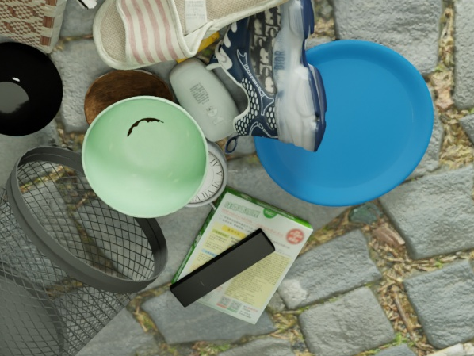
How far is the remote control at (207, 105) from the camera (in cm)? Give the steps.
Edges: (176, 64), (232, 135)
Real size across the view ~ 11.5 cm
Size in pixels = sqrt((232 - 176)**2 + (135 - 64)**2) = 90 px
Focal length ~ 730 px
Distance from the camera = focal length * real size / size in pixels = 730 * 11.5 / 90 = 93.3 cm
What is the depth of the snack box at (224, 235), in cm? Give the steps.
Edges: (270, 204), (213, 308)
Real size across the view ~ 16.2 cm
Size in pixels = sqrt((270 - 213)**2 + (308 - 204)**2) = 119 px
Distance from the camera = focal length * real size / size in pixels = 730 * 16.2 / 119 = 99.4 cm
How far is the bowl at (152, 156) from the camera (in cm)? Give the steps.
Edges: (81, 156), (207, 156)
Real size across the view ~ 15.3 cm
Size in pixels = 207 - 81 = 126 px
Distance from the camera = focal length * real size / size in pixels = 730 * 15.3 / 126 = 88.6 cm
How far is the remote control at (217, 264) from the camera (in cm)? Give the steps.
Edges: (176, 297), (268, 238)
Real size across the view ~ 14.8 cm
Size in pixels = sqrt((268 - 176)**2 + (297 - 238)**2) = 109 px
Distance from the camera = focal length * real size / size in pixels = 730 * 14.8 / 109 = 99.1 cm
